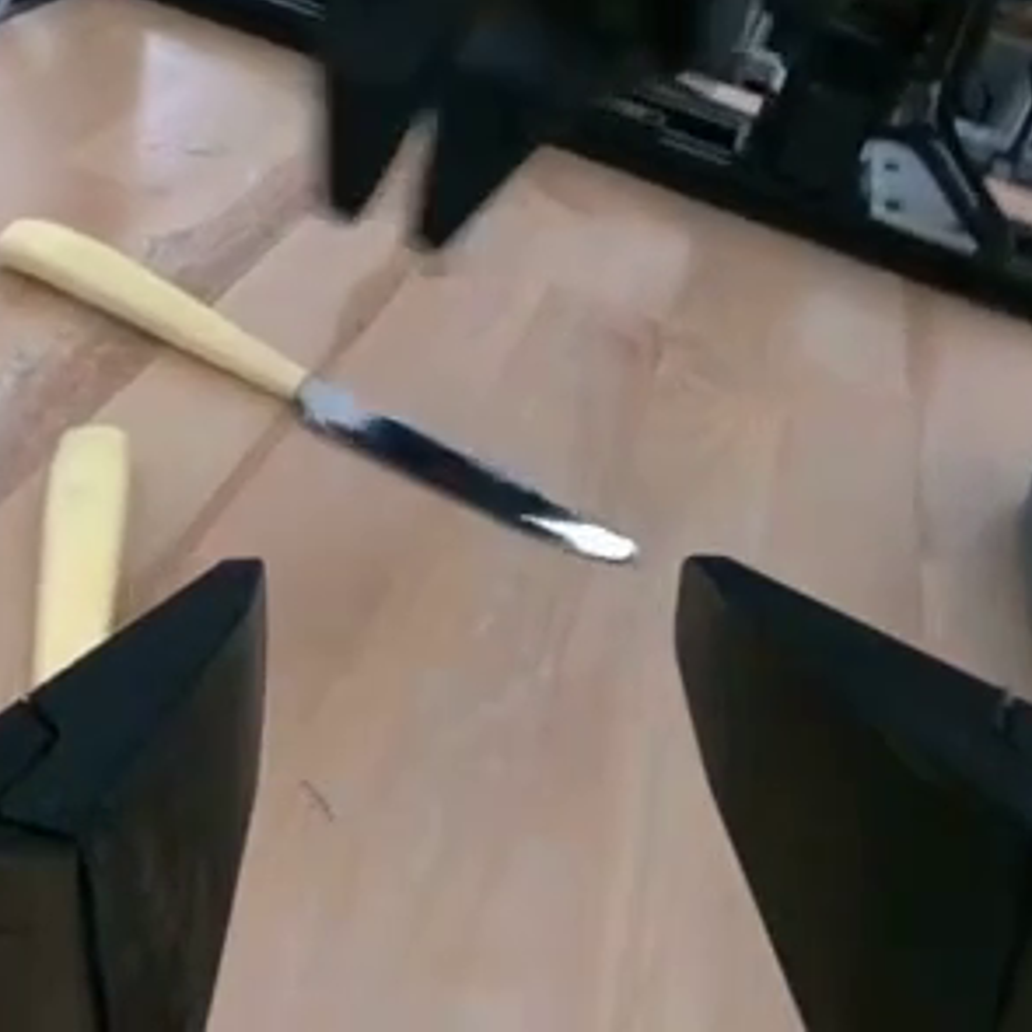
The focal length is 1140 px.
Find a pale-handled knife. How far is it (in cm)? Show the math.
Position in the image: (47, 250)
Endpoints: (7, 230), (628, 558)
Span in the image = √((628 - 7)² + (558 - 230)²) = 702 px
True span ≈ 21.1 cm
Distance from the camera = focal length · true span / span in the image = 1140 · 21.1 / 702 = 34.3 cm
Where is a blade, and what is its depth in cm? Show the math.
Position in the image: (418, 456)
Endpoints: (299, 396), (627, 560)
Span in the image = √((627 - 299)² + (560 - 396)²) = 367 px
True span ≈ 10.4 cm
Distance from the camera = focal length · true span / span in the image = 1140 · 10.4 / 367 = 32.3 cm
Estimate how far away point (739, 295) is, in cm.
45.4
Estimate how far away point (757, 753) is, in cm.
8.9
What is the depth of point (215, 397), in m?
0.330
